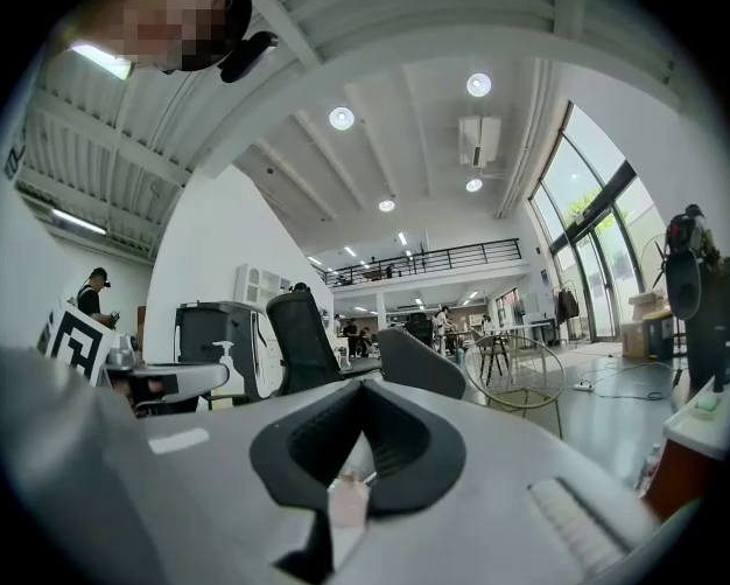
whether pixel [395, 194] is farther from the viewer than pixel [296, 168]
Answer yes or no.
yes
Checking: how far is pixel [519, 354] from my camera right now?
approx. 1.7 metres
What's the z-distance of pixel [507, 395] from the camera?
approx. 0.7 metres
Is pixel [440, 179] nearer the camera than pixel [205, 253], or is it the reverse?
pixel [205, 253]
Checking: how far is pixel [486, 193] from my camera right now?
approx. 5.3 metres
